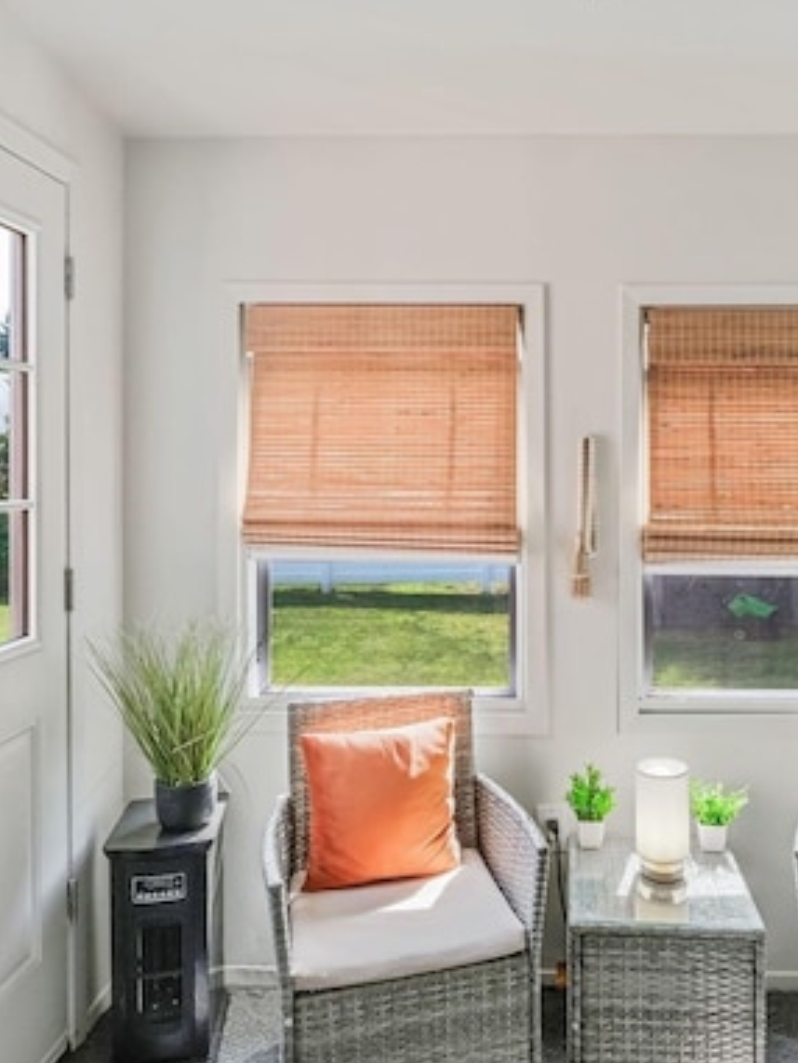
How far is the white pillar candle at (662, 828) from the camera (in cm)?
209.8
